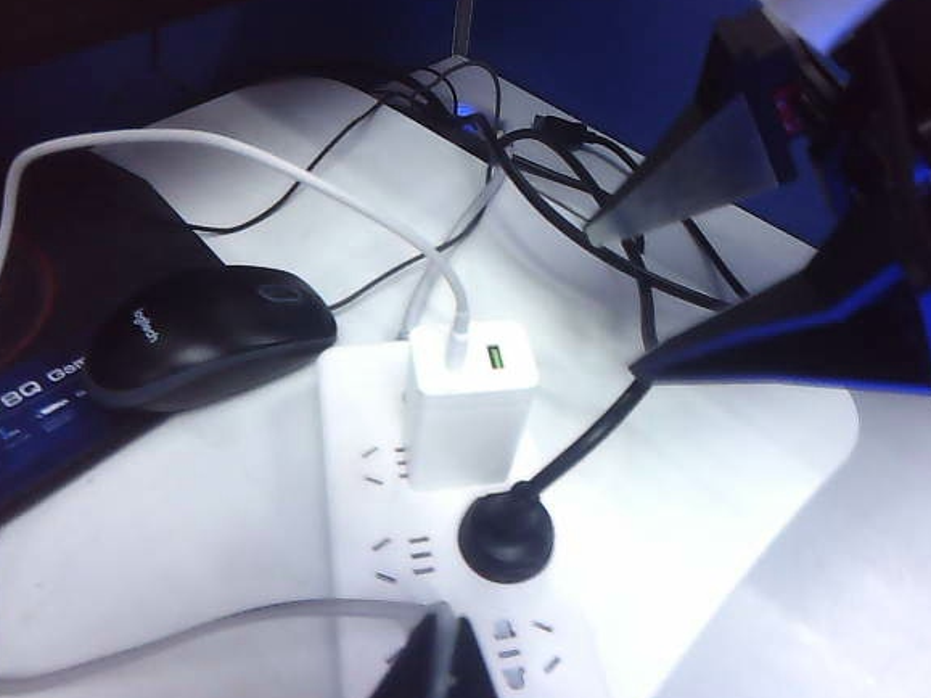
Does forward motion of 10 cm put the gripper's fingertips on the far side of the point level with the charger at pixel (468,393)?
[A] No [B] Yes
[A] No
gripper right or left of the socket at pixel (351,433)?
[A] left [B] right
[B] right
